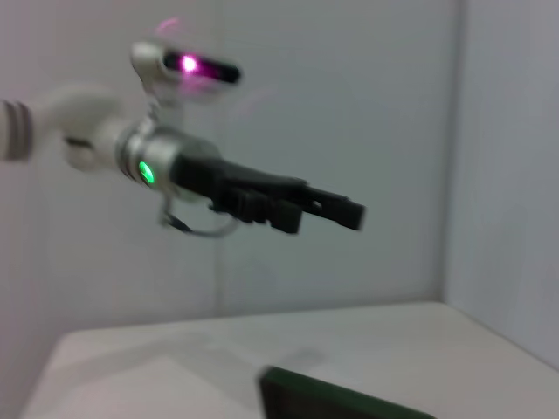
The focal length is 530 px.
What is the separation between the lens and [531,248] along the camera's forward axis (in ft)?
2.315

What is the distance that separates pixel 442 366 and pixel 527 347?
0.448 feet

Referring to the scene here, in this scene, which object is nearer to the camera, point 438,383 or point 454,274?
point 438,383

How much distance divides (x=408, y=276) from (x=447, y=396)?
33.5 centimetres

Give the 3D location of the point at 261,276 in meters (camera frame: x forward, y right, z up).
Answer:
(0.856, -0.039, -0.107)

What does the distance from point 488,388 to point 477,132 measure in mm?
377

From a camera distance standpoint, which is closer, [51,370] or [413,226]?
[51,370]

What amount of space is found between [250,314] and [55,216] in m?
0.334

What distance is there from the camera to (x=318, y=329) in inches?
31.35

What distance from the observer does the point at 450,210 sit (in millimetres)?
892

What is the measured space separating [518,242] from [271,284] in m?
0.375

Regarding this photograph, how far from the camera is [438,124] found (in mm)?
862

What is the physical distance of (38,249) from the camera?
775 millimetres

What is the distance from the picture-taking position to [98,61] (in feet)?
2.427

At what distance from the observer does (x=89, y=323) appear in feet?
2.652

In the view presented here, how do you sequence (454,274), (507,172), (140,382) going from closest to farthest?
(140,382) < (507,172) < (454,274)

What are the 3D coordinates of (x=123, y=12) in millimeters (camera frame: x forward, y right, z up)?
(734, -222, 273)

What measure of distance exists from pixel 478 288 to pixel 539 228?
6.91 inches

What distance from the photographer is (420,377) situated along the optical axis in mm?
645

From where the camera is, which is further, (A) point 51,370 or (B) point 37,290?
(B) point 37,290

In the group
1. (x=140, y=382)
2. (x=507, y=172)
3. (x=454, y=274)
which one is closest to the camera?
(x=140, y=382)

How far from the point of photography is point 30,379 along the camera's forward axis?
31.55 inches

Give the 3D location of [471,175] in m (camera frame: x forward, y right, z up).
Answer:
(0.826, 0.288, 0.055)
